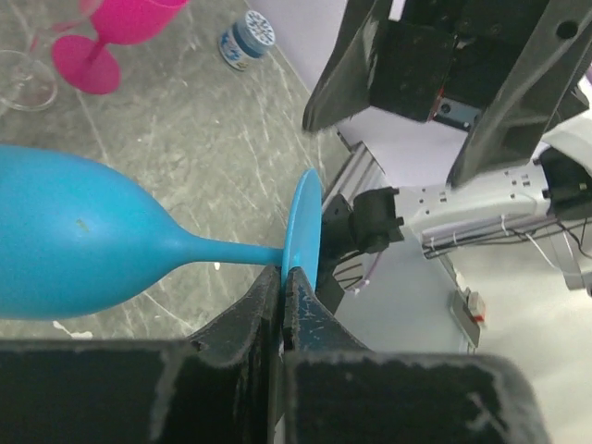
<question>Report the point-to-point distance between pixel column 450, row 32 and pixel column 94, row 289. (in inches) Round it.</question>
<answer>~8 in</answer>
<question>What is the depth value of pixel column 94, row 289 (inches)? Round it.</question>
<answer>~6 in</answer>
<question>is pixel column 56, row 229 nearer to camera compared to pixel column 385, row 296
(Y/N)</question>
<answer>Y</answer>
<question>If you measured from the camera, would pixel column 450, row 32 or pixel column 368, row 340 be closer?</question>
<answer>pixel column 450, row 32</answer>
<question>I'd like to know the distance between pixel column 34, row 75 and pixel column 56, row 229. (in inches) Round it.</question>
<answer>~14 in</answer>
